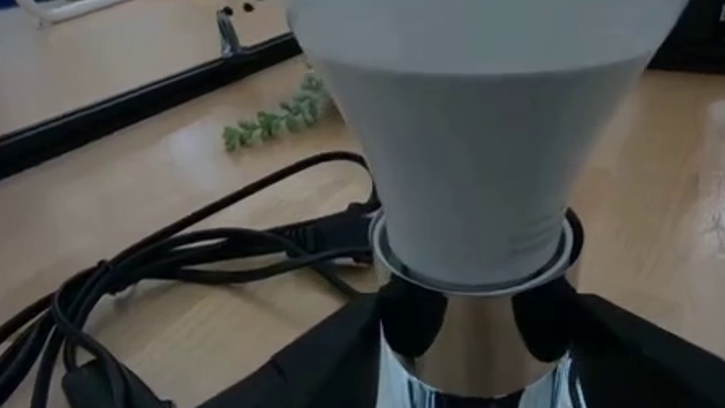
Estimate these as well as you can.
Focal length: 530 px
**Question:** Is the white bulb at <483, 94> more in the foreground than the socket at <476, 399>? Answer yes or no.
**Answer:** Yes.

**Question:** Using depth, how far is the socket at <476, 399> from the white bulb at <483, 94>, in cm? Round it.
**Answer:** ~6 cm.

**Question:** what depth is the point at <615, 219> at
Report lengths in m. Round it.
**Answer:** ~0.24 m.

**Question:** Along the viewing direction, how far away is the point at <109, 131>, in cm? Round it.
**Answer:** ~42 cm.

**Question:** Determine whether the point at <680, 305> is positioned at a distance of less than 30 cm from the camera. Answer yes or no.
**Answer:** Yes.

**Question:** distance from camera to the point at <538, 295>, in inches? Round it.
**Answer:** ~3 in.

